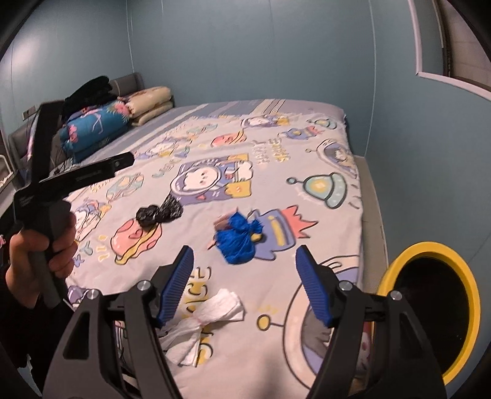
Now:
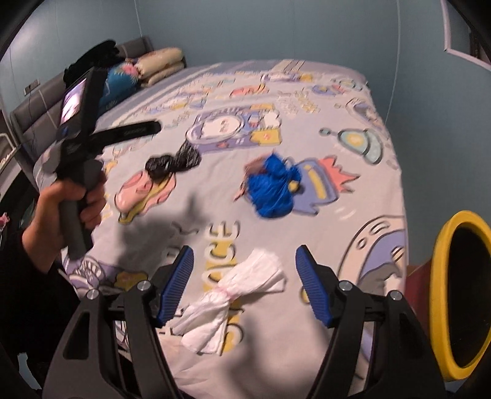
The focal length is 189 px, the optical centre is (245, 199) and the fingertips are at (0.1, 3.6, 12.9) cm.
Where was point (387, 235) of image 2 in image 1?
[338, 273]
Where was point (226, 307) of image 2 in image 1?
[198, 330]
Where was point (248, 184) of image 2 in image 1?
[217, 236]
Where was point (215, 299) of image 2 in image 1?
[190, 324]
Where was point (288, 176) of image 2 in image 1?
[249, 230]
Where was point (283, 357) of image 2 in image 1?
[244, 369]
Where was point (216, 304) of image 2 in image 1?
[190, 327]
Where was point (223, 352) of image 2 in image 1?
[198, 364]
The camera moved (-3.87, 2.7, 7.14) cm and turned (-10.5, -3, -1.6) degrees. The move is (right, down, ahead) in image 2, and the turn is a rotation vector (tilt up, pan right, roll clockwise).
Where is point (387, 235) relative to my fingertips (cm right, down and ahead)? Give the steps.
Same point in image 1: (338, 273)
Lens distortion: too large to triangulate
Estimated depth ≈ 22.0 cm
Right of the camera ≈ 21.3 cm
Down from the camera ≈ 5.4 cm
Offset = (right, down, depth) - fingertips = (21.3, 5.4, 22.0) - (0.1, 3.6, 12.9) = (21.2, 1.8, 9.1) cm
If I closed now, would that point be between the fingertips? no
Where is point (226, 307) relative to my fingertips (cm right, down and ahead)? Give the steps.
Same point in image 1: (198, 330)
Lens distortion: too large to triangulate
Estimated depth ≈ 17.4 cm
Right of the camera ≈ -2.0 cm
Down from the camera ≈ 11.3 cm
Offset = (right, down, depth) - fingertips = (-2.0, 11.3, 17.4) - (0.1, 3.6, 12.9) = (-2.1, 7.7, 4.5) cm
If I closed now, would that point be between the fingertips? no
